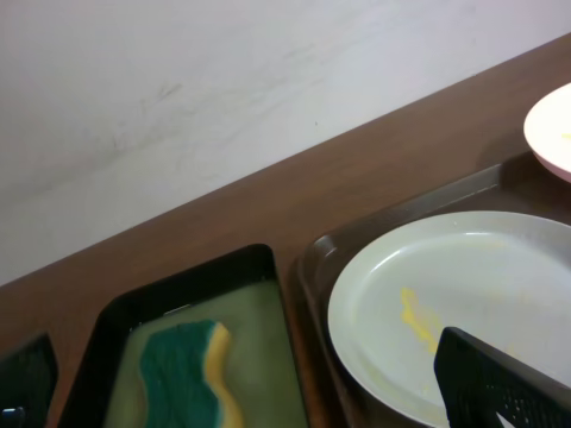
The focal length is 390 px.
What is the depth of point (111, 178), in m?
0.61
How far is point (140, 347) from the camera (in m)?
0.38
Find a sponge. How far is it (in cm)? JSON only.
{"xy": [190, 400], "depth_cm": 26.4}
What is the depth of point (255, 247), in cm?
37.2
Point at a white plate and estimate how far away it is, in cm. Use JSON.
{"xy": [504, 275], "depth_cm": 28.2}
